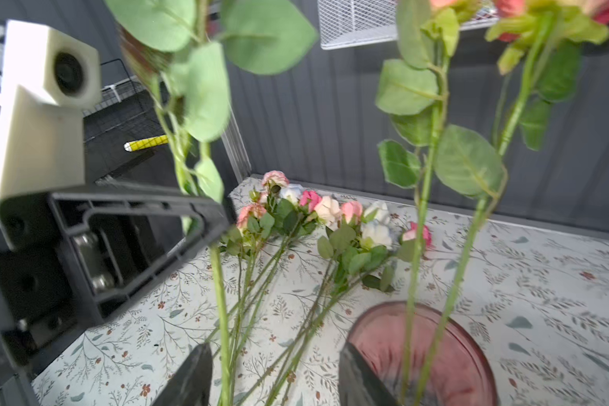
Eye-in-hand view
In the gripper's own frame, where vertically is the pink vase compared with the gripper's line of pointing?
(a) down: 12 cm
(b) up: 12 cm
Answer: (a)
In this picture, how far from the camera is the white bloom at (x=376, y=232)?
(a) 50 cm
(b) 83 cm
(c) 232 cm
(d) 139 cm
Answer: (a)
Is the pink vase located at the right of the gripper, in this picture?
(a) Yes
(b) No
Answer: (a)
Is the white bloom at (x=376, y=232) left or right of the gripper, and by how much?
(a) right: 20 cm
(b) left: 20 cm
Answer: (a)
